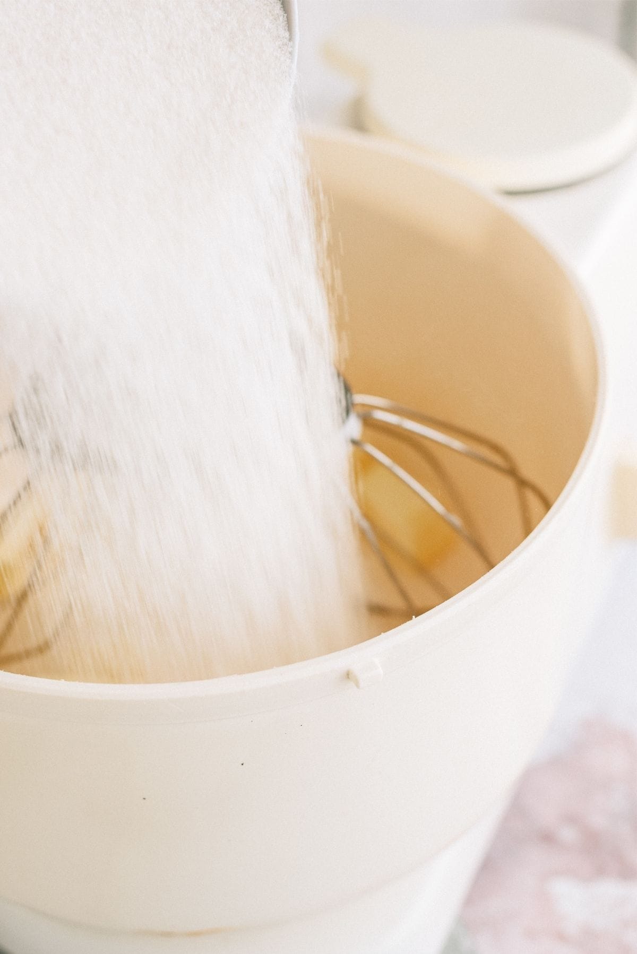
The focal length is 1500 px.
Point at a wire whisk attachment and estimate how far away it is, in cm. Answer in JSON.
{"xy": [425, 500], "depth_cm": 46.0}
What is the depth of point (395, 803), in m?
0.350
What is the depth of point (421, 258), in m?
0.464
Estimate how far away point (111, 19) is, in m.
0.357
